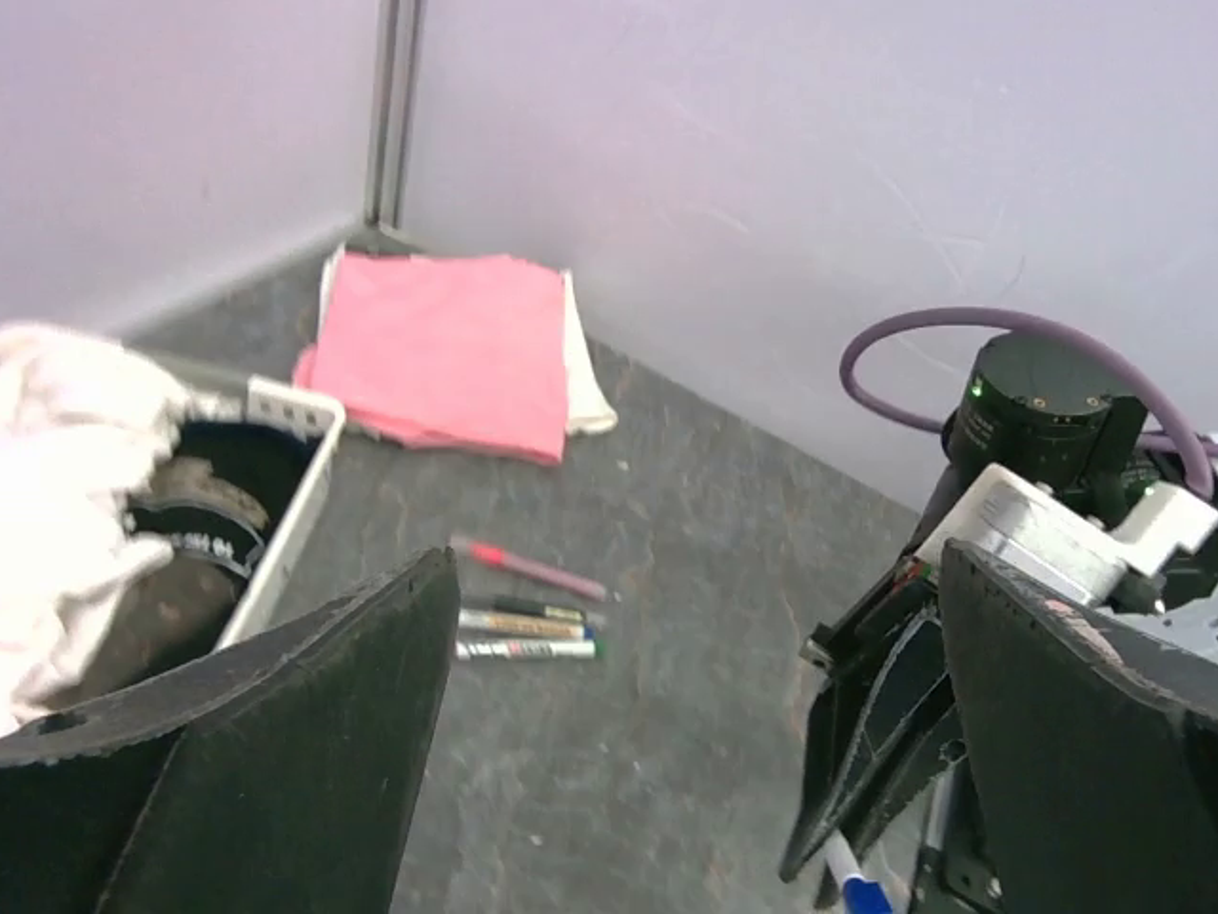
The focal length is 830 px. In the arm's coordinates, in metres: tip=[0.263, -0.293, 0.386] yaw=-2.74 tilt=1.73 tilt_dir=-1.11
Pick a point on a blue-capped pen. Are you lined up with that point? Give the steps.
Blue-capped pen: pixel (844, 867)
Where the gripper would land if it went straight down: below the image
Offset right in the image: about 0.106 m
Offset up in the image: about 0.025 m
Image right, in the arm's axes = (cos(yaw), sin(yaw)) = (cos(-2.74), sin(-2.74)) = (-0.920, -0.391)
Image up, in the arm's axes = (-sin(yaw), cos(yaw)) = (0.391, -0.920)
Move = offset right * image right + offset up * image up = 0.106 * (-0.920, -0.391) + 0.025 * (0.391, -0.920) = (-0.088, -0.064) m
Target = tip + move = (0.263, -0.293) + (-0.088, -0.064) = (0.175, -0.357) m
Distance to move = sqrt((-0.088)^2 + (-0.064)^2) = 0.109 m
Lined up (within 0.02 m)? 0.109 >= 0.02, so no
